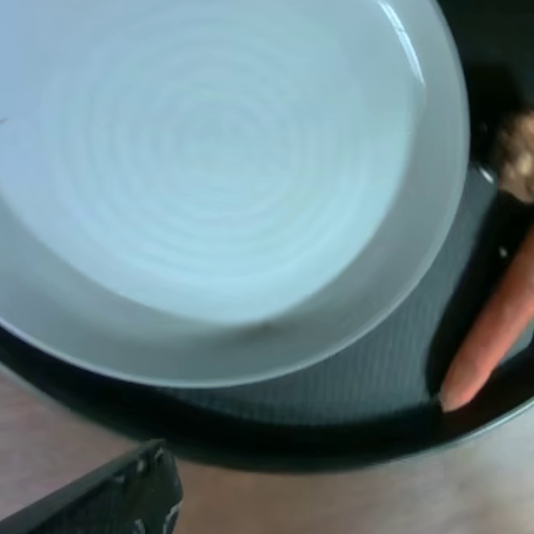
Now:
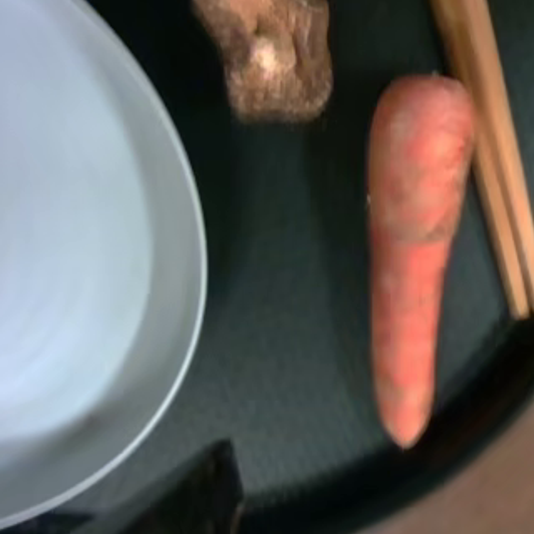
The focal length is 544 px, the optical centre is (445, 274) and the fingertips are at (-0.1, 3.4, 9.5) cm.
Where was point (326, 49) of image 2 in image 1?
out of view
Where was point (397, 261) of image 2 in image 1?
[523, 302]
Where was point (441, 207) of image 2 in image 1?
out of view
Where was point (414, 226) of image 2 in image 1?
out of view
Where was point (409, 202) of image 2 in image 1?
out of view
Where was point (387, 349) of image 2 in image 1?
[483, 349]
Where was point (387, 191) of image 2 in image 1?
out of view
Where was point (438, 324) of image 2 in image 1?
[511, 344]
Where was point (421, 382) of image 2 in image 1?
[487, 375]
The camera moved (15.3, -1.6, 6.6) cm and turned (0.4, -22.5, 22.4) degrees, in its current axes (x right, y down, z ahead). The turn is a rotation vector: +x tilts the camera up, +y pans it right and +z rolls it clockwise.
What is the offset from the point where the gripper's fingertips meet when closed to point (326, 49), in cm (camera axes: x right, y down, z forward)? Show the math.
In image 1: out of view, so can't triangulate
Depth ≈ 15.7 cm
Right of the camera = (x − centre x) × depth / focal length = (326 − 445) × 15.7 / 544 = -3.4 cm
Down from the camera = (y − centre y) × depth / focal length = (49 − 274) × 15.7 / 544 = -6.5 cm
Offset = (right, down, depth) − fingertips = (-3.4, -6.5, 15.7) − (-0.1, 3.4, 9.5) = (-3.3, -9.9, 6.2) cm
Would closing now pinch that exact spot? no
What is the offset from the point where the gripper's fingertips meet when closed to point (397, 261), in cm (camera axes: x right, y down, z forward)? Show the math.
In image 1: (523, 302)
Lens distortion: small
Corrected for the turn = (523, 302) rotated by (-0.4, 22.5, -22.4) degrees = (768, 228)
Disparity in x = 768 − 397 = 371 px
Pixels from centre = 768 − 445 = 323 px
Depth = (focal length × move right − pixels from centre × move ahead) / disparity = (544 × 15.3 − 323 × 6.6) / 371 = (8323.2 − 2131.8) / 371 = 6191.4 / 371 = 16.7 cm
Right of the camera = (x − centre x) × depth / focal length = (397 − 445) × 16.7 / 544 = -1.5 cm
Down from the camera = (y − centre y) × depth / focal length = (261 − 274) × 16.7 / 544 = -0.4 cm
Offset = (right, down, depth) − fingertips = (-1.5, -0.4, 16.7) − (-0.1, 3.4, 9.5) = (-1.4, -3.8, 7.2) cm
Would closing now pinch that exact spot? no
